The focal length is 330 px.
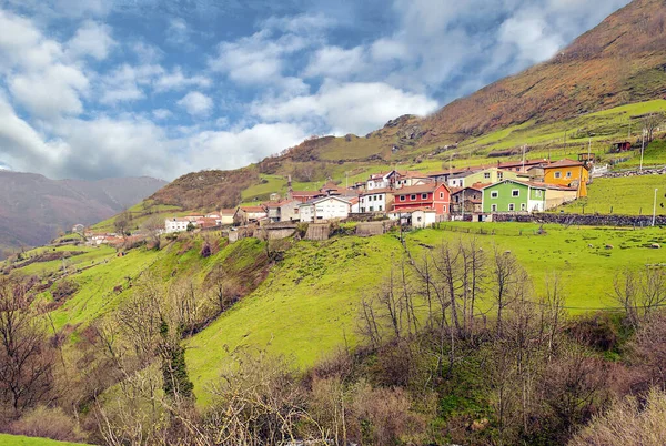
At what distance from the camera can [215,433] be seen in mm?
9422

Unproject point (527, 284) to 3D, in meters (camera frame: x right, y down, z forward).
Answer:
(16.76, 5.30, 28.17)

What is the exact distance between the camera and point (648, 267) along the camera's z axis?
28172 mm

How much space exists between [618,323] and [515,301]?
823 centimetres

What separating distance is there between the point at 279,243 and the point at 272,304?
20.0 m

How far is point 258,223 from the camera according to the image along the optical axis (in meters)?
79.1

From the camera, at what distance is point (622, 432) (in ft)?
44.2

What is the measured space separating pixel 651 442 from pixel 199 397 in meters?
29.0

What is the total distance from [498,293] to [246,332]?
25683 mm

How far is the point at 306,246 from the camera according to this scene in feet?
188

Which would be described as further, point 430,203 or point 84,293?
point 84,293

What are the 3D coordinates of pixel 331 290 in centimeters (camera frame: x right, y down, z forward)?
(-21, 831, 4053)

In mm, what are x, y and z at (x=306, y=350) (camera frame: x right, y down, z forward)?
(-2413, 11757, 30297)

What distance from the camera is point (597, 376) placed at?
20.3 m

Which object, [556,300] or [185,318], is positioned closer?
[556,300]

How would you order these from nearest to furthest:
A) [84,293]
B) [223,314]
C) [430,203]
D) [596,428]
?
[596,428] < [223,314] < [430,203] < [84,293]

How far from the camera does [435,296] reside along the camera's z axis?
3241cm

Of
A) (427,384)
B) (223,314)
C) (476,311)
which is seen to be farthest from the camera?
(223,314)

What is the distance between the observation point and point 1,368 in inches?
1188

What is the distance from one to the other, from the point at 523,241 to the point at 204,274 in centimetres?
5420

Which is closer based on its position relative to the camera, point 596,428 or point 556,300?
point 596,428

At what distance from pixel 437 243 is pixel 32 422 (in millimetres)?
43969

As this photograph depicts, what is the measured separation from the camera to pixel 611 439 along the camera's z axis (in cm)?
1340
